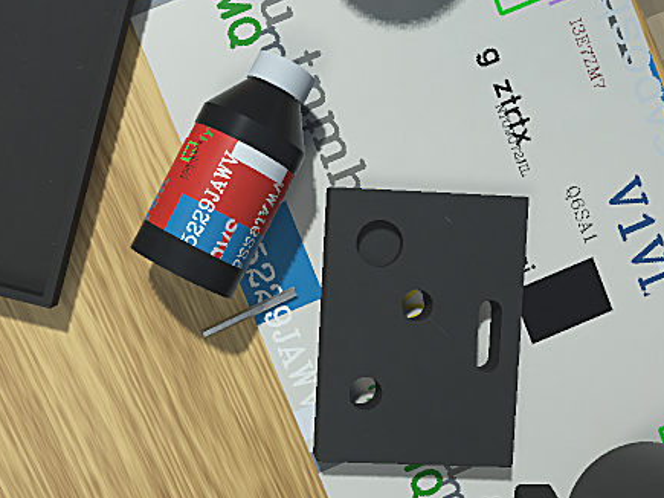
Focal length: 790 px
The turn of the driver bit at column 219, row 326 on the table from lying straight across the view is 25°.
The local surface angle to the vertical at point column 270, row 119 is 56°.
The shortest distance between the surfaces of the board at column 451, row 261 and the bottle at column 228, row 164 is 21 mm.
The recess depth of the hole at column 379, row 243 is 7 mm.
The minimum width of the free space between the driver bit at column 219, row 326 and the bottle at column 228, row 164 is 17 mm.
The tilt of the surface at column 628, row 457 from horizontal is 85°.
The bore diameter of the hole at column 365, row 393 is 17 mm.
